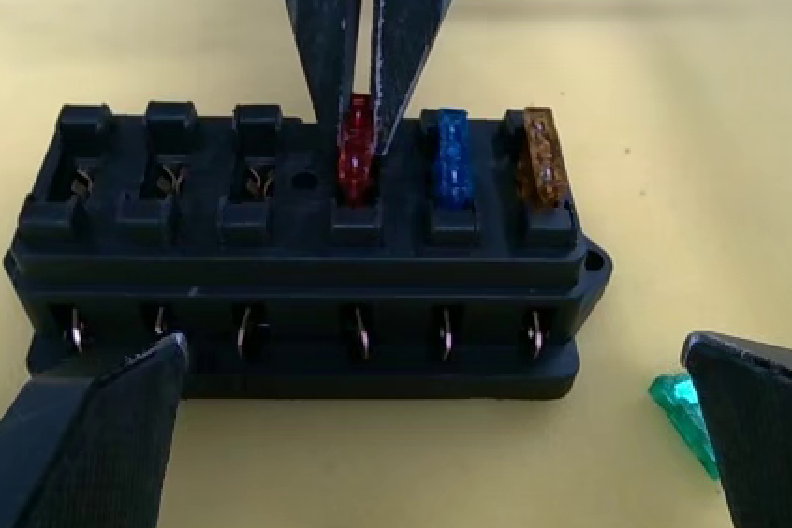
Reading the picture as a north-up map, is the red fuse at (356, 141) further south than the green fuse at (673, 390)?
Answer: no
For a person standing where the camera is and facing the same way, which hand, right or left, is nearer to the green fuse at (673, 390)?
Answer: right
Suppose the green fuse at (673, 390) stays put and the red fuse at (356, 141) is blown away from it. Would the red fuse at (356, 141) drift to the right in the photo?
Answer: no
